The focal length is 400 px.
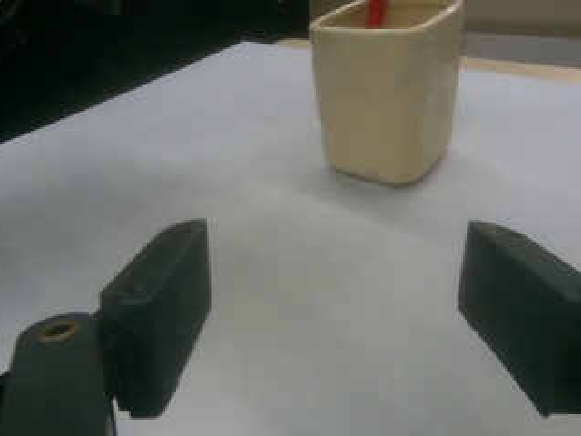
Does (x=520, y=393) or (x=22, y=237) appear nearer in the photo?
(x=520, y=393)

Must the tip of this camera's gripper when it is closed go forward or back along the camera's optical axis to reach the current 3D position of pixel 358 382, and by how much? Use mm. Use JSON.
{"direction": "forward", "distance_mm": 70}

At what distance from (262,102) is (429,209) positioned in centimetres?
25.8

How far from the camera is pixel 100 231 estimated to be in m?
0.307

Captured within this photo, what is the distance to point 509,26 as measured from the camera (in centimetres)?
135.0

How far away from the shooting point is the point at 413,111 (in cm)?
24.8

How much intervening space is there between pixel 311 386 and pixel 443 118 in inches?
8.02

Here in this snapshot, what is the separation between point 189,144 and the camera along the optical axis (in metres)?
0.399

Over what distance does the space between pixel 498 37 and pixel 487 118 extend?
1294mm

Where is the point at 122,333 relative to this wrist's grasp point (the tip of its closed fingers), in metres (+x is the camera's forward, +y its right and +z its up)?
(-0.045, -0.039, -0.013)

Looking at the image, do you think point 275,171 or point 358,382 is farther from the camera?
point 275,171

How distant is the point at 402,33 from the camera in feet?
0.714

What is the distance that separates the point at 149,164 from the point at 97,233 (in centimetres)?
9.7

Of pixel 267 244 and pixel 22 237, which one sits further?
pixel 22 237

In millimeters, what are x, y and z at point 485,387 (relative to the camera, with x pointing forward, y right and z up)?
(171, 86, -75)

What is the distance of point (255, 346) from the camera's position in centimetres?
20.7

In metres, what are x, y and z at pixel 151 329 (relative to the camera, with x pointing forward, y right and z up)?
(0.067, -0.023, -0.019)

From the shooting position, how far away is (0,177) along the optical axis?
1.322 ft

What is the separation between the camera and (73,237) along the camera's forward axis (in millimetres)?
307

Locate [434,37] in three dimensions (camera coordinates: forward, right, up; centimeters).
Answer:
(22.7, 8.4, 10.5)

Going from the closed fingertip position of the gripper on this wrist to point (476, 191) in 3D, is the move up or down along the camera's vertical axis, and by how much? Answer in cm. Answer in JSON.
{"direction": "up", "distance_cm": 2.5}

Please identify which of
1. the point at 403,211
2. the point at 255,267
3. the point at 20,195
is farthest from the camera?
the point at 20,195

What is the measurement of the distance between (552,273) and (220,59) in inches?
23.94

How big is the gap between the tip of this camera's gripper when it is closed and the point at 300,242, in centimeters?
15.1

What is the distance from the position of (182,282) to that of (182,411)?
0.436 ft

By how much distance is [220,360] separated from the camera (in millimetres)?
203

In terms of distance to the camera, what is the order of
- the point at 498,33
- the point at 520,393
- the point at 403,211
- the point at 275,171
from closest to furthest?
the point at 520,393, the point at 403,211, the point at 275,171, the point at 498,33
